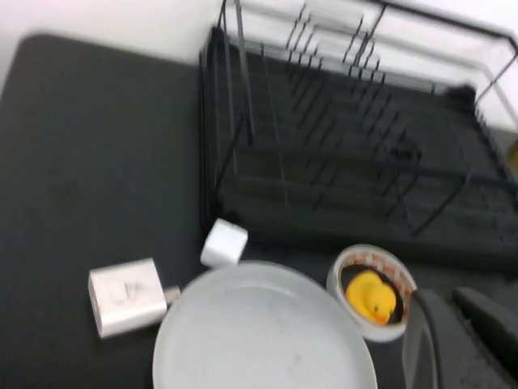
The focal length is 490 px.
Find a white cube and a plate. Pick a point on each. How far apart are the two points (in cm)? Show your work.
White cube: pixel (225, 242), depth: about 45.7 cm
Plate: pixel (252, 324), depth: about 44.4 cm
Difference across the image: about 7.8 cm
Depth difference = 45.7 - 44.4 = 1.3 cm
Distance = sqrt(difference across the image^2 + depth difference^2) = sqrt(7.8^2 + 1.3^2) = 7.9 cm
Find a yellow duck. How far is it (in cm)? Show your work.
Pixel: (373, 299)
Edges: (353, 278), (390, 315)
Size in pixels = sqrt((390 - 353)^2 + (315 - 278)^2) = 52 px
True size: about 5.1 cm
Distance from the camera = focal length * true size / size in pixels = 490 * 5.1 / 52 = 48.1 cm
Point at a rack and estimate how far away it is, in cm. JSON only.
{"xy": [313, 164], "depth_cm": 59.3}
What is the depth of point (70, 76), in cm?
59.5
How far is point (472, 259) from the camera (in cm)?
57.9
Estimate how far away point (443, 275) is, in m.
0.559
